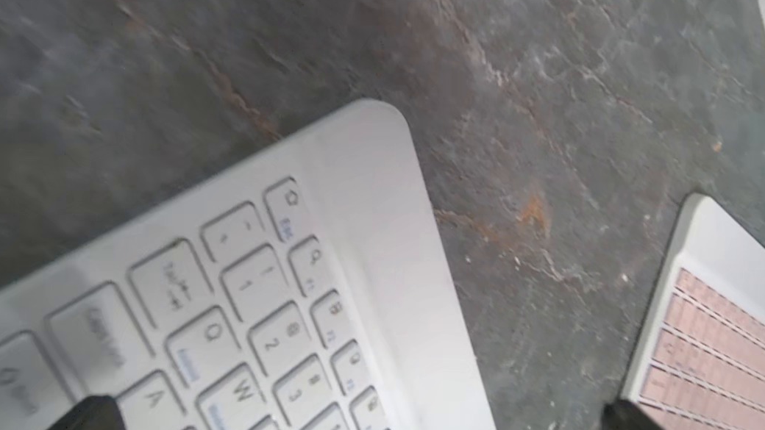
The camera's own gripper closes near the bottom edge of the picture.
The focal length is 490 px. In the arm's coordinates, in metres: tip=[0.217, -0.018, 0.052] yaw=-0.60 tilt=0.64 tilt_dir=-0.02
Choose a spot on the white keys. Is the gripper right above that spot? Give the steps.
White keys: pixel (277, 339)
Spot straight below the gripper: (271, 333)
Gap right in the picture ~ 0.003 m
Gap up in the picture ~ -0.002 m
Picture right, in the arm's axes = (cos(yaw), sin(yaw)) = (cos(-0.60), sin(-0.60)) = (0.825, -0.565)
Picture up, in the arm's axes = (-sin(yaw), cos(yaw)) = (0.565, 0.825)
Move = gap right * picture right + gap up * picture up = 0.003 * (0.825, -0.565) + (-0.002) * (0.565, 0.825) = (0.001, -0.003) m
Target = tip + move = (0.217, -0.018) + (0.001, -0.003) = (0.218, -0.021) m
Length of the move = sqrt(0.001**2 + (-0.003)**2) = 0.003 m
Lined up (within 0.02 m)? 0.003 < 0.02, so yes
